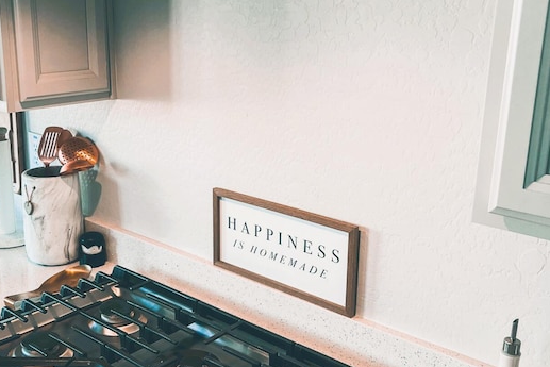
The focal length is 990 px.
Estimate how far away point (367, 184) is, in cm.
169.6
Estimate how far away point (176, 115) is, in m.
2.010
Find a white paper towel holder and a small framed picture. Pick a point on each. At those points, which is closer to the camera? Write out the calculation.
White paper towel holder: pixel (1, 197), depth ≈ 234.3 cm
Small framed picture: pixel (287, 249), depth ≈ 183.5 cm
Compare the depths: 183.5 < 234.3
Answer: small framed picture
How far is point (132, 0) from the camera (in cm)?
202.5
